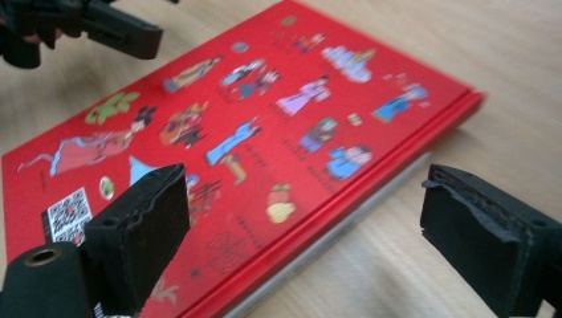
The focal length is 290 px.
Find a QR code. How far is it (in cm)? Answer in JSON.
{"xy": [68, 213], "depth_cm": 15.6}
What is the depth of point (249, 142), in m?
0.165
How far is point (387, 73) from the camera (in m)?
0.175
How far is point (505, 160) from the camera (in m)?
0.166
